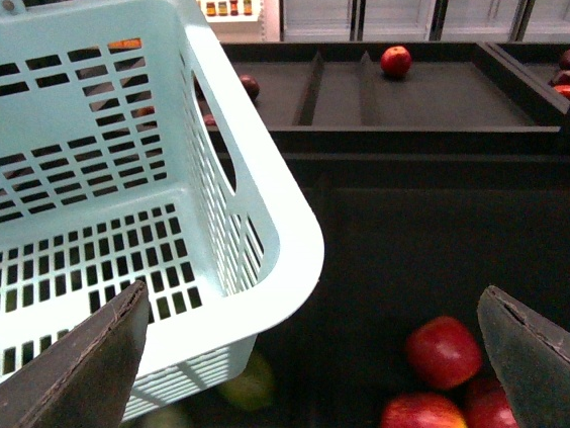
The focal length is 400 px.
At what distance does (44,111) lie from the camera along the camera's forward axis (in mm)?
321

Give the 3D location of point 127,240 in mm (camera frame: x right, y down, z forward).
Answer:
(-154, 26, 391)

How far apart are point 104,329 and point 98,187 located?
347mm

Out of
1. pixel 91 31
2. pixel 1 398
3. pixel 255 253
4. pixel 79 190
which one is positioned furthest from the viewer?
pixel 79 190

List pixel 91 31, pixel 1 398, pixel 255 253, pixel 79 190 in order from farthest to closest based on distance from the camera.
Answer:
pixel 79 190, pixel 91 31, pixel 255 253, pixel 1 398

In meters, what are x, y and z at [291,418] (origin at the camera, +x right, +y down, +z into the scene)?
(0.007, 0.212, 0.419)

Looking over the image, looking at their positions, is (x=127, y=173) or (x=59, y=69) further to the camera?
(x=127, y=173)

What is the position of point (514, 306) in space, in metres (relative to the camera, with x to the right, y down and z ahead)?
(0.051, 0.021, 0.090)

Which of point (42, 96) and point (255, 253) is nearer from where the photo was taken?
point (255, 253)

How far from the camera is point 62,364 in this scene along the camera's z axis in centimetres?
7.0

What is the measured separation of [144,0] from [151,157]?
0.467 ft

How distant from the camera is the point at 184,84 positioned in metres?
0.323

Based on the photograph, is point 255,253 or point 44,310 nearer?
point 255,253

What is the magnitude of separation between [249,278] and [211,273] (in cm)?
11.0

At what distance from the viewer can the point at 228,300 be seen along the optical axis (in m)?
0.150

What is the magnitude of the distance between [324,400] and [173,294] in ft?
0.694

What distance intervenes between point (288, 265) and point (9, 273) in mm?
336

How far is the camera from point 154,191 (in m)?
0.417

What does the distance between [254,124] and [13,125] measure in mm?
230

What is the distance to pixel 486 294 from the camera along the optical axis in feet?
0.325

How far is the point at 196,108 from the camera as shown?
29.2 centimetres

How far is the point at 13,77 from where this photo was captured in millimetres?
295

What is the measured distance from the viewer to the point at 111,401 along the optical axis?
0.269 feet
